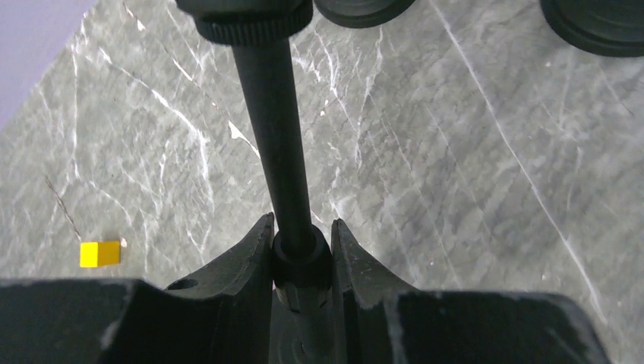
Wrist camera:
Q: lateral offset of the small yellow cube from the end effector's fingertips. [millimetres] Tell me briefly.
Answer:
223 millimetres left.
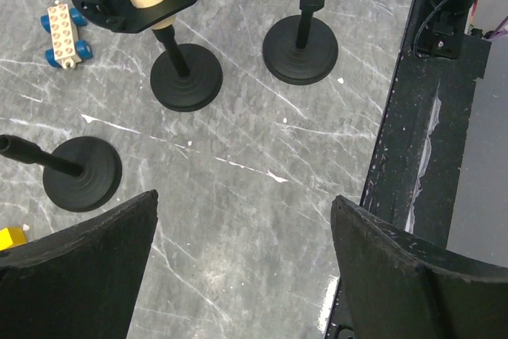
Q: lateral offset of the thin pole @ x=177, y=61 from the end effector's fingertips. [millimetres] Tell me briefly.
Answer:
104 millimetres left.
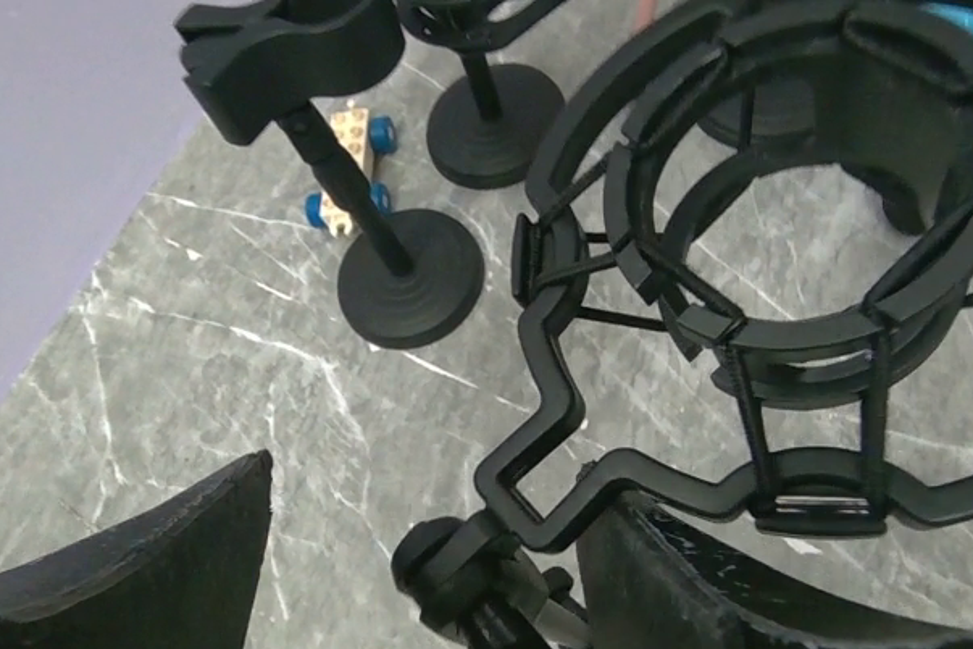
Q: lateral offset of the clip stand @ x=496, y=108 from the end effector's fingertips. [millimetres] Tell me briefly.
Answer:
36 millimetres right.
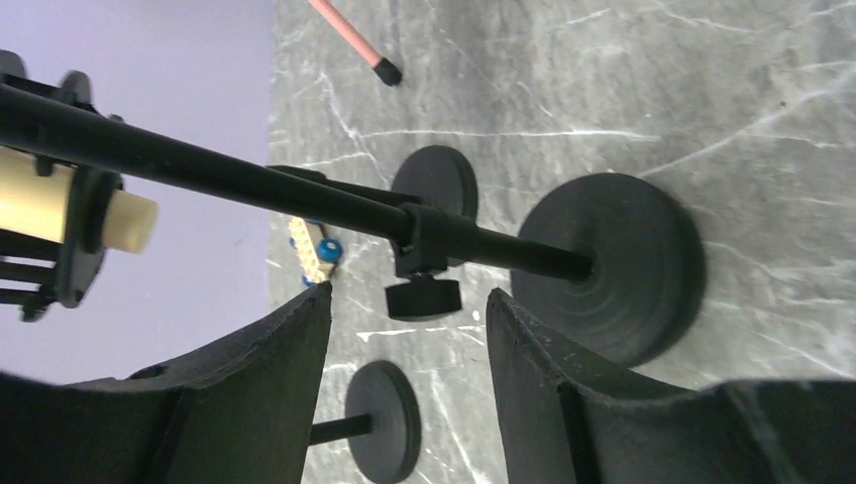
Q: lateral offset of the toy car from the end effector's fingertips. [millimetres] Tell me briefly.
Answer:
119 millimetres left.
